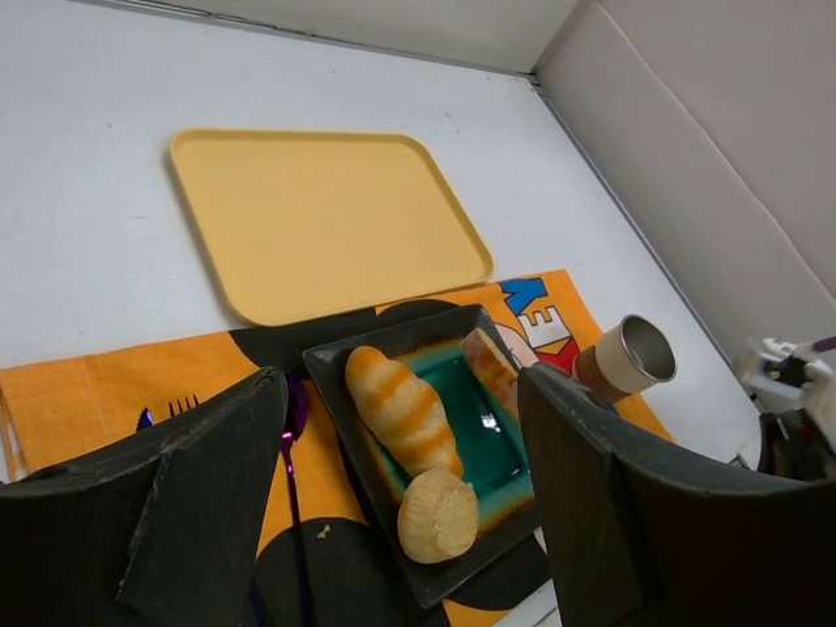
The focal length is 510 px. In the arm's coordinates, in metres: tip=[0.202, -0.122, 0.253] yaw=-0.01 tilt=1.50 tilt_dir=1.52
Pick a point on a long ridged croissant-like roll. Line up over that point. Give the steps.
Long ridged croissant-like roll: pixel (399, 405)
Spot straight below the gripper: (239, 538)
Offset right in the image ≈ 0.093 m
Offset up in the image ≈ 0.096 m
Image right, in the arm's axes = (cos(yaw), sin(yaw)) = (cos(-0.01), sin(-0.01)) = (1.000, -0.010)
Image up, in the arm's axes = (-sin(yaw), cos(yaw)) = (0.010, 1.000)
Move = offset right × image right + offset up × image up = 0.093 × (1.000, -0.010) + 0.096 × (0.010, 1.000) = (0.094, 0.095) m
Goal = tip + move = (0.202, -0.122) + (0.094, 0.095) = (0.296, -0.027) m
Length of the move = √(0.094² + 0.095²) = 0.134 m
Lined up to begin with (within 0.02 m)? 0.134 ≥ 0.02, so no
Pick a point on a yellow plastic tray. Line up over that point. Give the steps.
Yellow plastic tray: pixel (320, 222)
Spot straight below the gripper: (239, 538)
Offset right in the image ≈ 0.022 m
Offset up in the image ≈ 0.293 m
Image right, in the arm's axes = (cos(yaw), sin(yaw)) = (cos(-0.01), sin(-0.01)) = (1.000, -0.010)
Image up, in the arm's axes = (-sin(yaw), cos(yaw)) = (0.010, 1.000)
Move = offset right × image right + offset up × image up = 0.022 × (1.000, -0.010) + 0.293 × (0.010, 1.000) = (0.025, 0.293) m
Goal = tip + move = (0.202, -0.122) + (0.025, 0.293) = (0.227, 0.171) m
Length of the move = √(0.025² + 0.293²) = 0.294 m
Lined up to begin with (within 0.02 m)? 0.294 ≥ 0.02, so no
